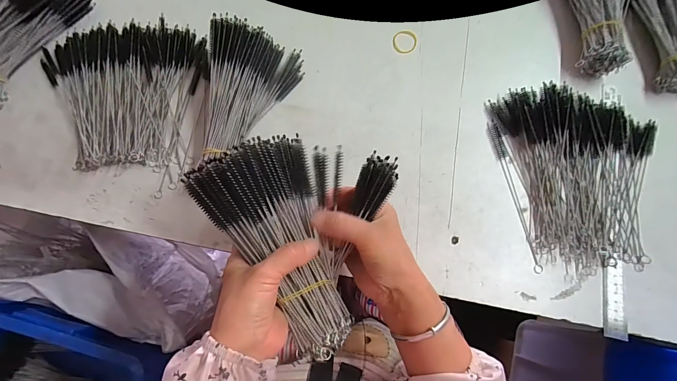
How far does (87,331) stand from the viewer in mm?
570

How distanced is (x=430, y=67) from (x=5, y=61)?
0.559 m

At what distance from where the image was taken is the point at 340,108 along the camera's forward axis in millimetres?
454

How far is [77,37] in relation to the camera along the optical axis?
0.447 metres

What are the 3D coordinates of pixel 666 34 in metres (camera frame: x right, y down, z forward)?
(0.450, -0.214, 0.459)

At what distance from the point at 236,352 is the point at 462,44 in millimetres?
473

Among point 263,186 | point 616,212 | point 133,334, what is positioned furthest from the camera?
point 133,334

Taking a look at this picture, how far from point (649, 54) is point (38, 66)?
33.21 inches

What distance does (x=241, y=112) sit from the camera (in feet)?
1.369

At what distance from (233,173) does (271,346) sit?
140mm

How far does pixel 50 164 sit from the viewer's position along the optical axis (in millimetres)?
424

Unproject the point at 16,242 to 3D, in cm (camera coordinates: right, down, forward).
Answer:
(-60.6, 9.8, 63.1)

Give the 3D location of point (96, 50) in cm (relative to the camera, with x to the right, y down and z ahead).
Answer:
(-32.2, -18.6, 44.5)

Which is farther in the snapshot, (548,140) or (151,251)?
(151,251)

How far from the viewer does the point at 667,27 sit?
0.461 metres

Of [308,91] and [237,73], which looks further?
[308,91]

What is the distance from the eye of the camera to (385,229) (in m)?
0.303

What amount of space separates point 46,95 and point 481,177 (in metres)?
0.585

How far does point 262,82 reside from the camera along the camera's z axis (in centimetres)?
43.5

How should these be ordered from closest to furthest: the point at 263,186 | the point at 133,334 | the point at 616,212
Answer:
the point at 263,186, the point at 616,212, the point at 133,334

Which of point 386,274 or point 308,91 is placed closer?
point 386,274

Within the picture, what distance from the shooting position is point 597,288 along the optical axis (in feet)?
1.271

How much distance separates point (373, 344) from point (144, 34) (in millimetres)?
499
